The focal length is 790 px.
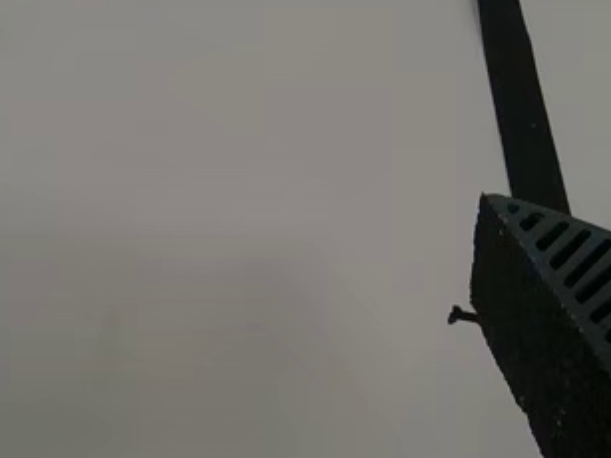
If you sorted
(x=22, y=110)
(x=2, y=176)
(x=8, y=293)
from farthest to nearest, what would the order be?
(x=22, y=110)
(x=2, y=176)
(x=8, y=293)

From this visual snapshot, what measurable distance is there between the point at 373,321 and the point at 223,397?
65mm

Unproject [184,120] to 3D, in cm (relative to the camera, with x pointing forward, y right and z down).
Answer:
(37.1, -5.8, -5.2)

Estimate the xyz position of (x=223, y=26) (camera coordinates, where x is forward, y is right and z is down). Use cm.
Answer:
(41.4, -4.4, -10.7)

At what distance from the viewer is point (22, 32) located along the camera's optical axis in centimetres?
40.8

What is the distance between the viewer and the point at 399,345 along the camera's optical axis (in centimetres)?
30.1

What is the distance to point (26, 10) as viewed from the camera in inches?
16.50

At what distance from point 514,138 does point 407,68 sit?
0.066 m

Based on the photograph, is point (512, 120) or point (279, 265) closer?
point (279, 265)

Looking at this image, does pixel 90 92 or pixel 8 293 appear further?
pixel 90 92

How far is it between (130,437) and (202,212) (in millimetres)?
104

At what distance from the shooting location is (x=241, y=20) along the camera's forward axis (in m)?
0.416

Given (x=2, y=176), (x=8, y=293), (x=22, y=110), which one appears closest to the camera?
(x=8, y=293)

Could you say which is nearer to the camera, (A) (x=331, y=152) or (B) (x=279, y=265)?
(B) (x=279, y=265)

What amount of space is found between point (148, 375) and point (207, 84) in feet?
0.519

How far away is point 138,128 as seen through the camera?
367mm

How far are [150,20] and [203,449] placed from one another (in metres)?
0.240

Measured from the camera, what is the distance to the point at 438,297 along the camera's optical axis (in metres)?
0.315

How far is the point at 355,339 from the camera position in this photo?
303 millimetres

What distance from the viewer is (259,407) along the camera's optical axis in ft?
0.934

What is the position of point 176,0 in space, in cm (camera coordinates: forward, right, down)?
(42.6, -7.1, -12.5)

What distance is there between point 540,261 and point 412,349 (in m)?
0.204

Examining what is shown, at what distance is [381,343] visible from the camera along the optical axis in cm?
30.2
